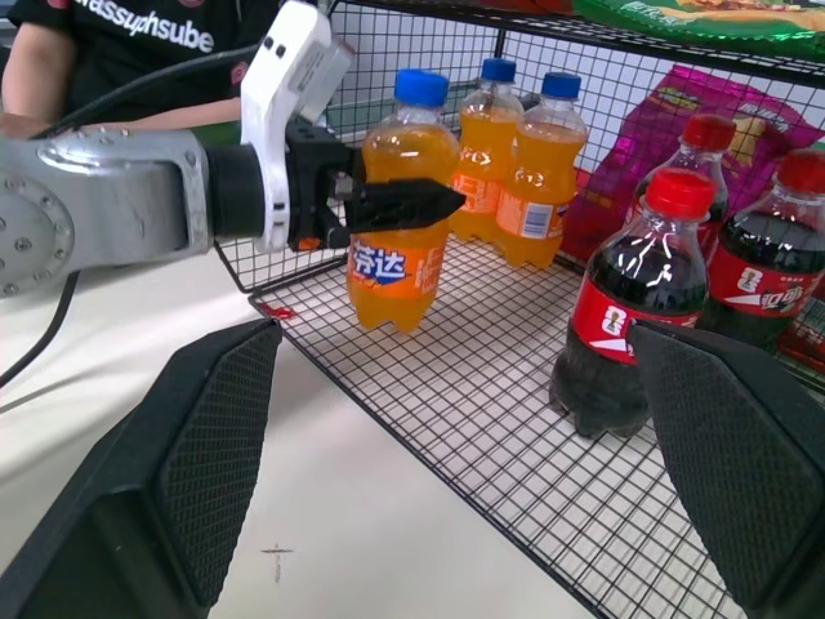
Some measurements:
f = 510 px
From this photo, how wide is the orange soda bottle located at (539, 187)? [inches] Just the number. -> 2.1
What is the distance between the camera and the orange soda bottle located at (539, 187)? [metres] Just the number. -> 0.422
